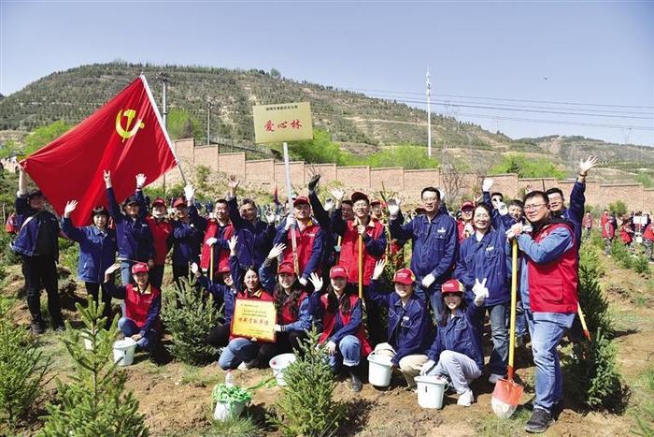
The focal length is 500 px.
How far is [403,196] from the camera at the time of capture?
144 feet

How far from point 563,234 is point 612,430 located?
75.3 inches

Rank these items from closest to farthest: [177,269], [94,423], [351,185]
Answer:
1. [94,423]
2. [177,269]
3. [351,185]

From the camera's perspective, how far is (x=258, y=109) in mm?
7141

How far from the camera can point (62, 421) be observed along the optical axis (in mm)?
3500

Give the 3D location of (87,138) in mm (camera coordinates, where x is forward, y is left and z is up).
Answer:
(7836, 3771, 1264)

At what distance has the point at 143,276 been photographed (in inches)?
258

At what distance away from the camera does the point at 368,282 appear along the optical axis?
20.7 feet

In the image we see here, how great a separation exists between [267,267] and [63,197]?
11.7ft

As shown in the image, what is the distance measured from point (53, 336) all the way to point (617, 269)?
13.7 meters

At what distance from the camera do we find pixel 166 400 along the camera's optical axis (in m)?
5.36

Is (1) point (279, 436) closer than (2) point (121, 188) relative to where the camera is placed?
Yes

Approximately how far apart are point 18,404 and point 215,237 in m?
3.31

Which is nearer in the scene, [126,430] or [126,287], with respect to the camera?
[126,430]

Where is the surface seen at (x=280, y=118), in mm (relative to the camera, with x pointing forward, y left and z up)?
(7082, 658, 1422)

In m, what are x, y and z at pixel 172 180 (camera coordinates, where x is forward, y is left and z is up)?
(48.53, 15.07, 3.73)

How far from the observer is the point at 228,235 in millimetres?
7227

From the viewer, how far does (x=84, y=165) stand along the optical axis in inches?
306

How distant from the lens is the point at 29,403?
16.3 ft

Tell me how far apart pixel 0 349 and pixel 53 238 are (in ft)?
9.15

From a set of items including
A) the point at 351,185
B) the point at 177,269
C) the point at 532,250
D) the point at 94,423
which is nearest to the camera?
the point at 94,423

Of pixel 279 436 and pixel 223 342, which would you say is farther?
pixel 223 342

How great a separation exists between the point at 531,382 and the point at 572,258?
191cm
